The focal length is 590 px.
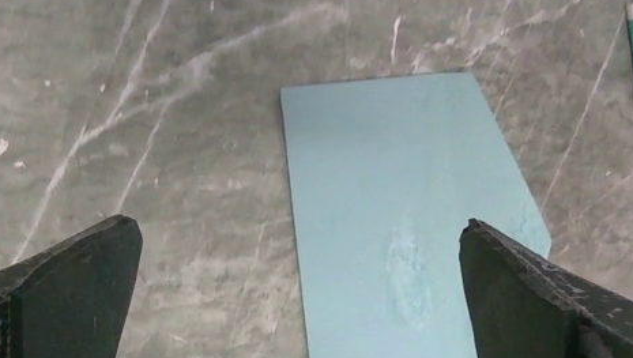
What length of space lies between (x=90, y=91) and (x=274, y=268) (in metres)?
0.129

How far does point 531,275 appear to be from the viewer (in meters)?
0.102

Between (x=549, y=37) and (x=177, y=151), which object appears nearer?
(x=177, y=151)

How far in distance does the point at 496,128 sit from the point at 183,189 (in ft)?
0.688

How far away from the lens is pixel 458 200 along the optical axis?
0.371 m

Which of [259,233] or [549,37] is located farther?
[549,37]

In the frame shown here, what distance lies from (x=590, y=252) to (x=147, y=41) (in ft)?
1.152

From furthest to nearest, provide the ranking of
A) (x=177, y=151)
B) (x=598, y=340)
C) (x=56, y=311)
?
(x=177, y=151)
(x=56, y=311)
(x=598, y=340)

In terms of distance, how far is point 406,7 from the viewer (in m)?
0.345

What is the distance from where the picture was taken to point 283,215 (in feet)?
1.042

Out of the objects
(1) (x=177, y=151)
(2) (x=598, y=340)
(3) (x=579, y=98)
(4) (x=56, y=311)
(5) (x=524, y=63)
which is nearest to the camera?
(2) (x=598, y=340)

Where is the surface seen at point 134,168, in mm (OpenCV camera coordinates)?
(-86, -5, 278)

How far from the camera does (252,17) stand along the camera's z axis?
30.1 centimetres

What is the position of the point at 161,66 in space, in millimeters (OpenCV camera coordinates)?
(-74, -54, 281)

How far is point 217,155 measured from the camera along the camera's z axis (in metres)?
0.297

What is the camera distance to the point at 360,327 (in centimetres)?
34.3

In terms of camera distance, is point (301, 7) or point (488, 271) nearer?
point (488, 271)

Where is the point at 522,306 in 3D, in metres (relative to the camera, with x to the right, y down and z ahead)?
(0.036, 0.022, 0.103)

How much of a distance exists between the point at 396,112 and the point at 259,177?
9.3 cm

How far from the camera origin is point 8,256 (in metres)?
0.256

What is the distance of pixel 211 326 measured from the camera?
303 mm

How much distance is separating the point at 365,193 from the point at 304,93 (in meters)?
0.069

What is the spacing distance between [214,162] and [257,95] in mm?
41
